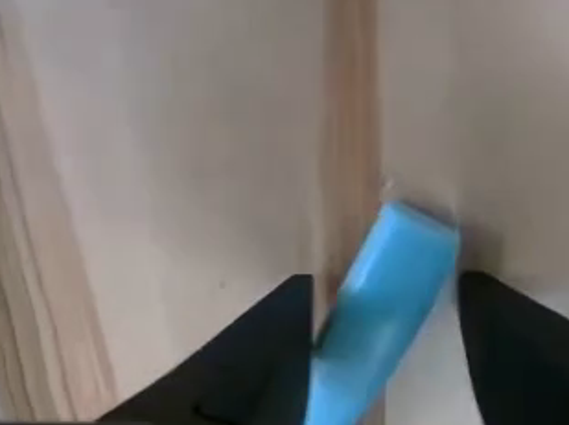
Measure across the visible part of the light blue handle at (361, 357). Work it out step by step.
Actual size: about 1.3 cm
Edge pixels: (322, 337), (391, 373)
Apparent size = sqrt((391 - 322)^2 + (373 - 337)^2) = 78 px
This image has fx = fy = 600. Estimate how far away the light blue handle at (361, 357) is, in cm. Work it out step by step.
Distance = focal length * actual size / apparent size = 600 * 1.3 / 78 = 10.0 cm
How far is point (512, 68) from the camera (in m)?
0.086
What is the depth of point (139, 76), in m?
0.094
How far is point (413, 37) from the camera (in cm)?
8.6
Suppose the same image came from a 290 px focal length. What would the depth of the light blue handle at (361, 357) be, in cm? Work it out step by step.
Distance = focal length * actual size / apparent size = 290 * 1.3 / 78 = 4.8 cm
